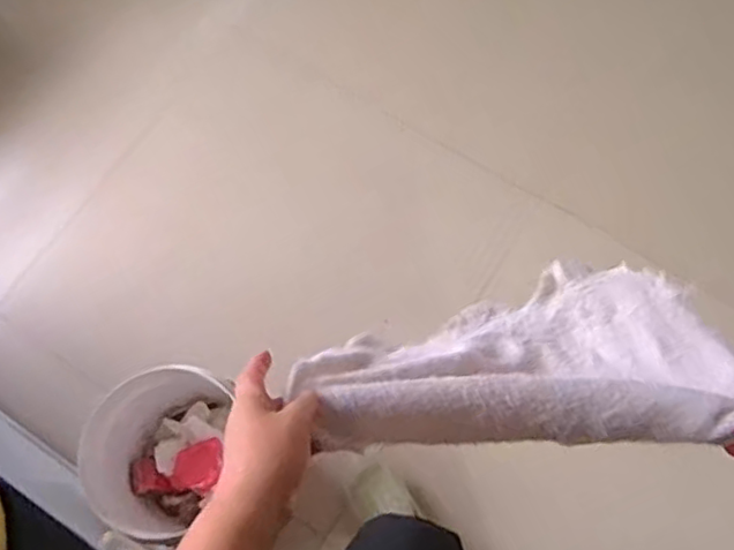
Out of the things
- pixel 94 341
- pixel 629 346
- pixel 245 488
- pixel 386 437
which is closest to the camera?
pixel 245 488

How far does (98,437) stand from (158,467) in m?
0.158

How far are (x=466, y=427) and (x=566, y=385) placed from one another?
0.088m

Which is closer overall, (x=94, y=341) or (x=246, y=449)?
(x=246, y=449)

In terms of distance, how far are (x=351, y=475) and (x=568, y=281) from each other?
693 millimetres

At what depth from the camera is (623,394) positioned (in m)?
0.564

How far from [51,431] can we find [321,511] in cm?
61.6

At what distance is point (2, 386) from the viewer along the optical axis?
1.528 meters

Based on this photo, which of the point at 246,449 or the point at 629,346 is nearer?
the point at 246,449

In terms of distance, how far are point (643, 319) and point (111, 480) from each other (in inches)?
34.36

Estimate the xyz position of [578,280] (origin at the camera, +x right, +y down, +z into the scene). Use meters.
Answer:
(0.227, 0.007, 0.749)

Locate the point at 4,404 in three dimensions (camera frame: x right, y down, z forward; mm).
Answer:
(-733, 266, 1521)

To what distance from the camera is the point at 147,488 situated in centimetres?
127.5

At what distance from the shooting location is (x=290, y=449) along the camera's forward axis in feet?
1.540

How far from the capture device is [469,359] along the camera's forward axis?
25.72 inches

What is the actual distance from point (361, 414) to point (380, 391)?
23mm

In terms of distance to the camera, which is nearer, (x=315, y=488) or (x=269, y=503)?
(x=269, y=503)

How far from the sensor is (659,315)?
0.700 meters

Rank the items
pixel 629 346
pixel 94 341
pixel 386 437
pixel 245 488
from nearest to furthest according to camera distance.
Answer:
1. pixel 245 488
2. pixel 386 437
3. pixel 629 346
4. pixel 94 341

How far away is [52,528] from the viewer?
2.988 feet

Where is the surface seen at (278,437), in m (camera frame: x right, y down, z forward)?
(-0.056, 0.106, 0.469)

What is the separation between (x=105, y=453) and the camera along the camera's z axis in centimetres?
117.7

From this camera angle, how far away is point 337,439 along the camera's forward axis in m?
0.521
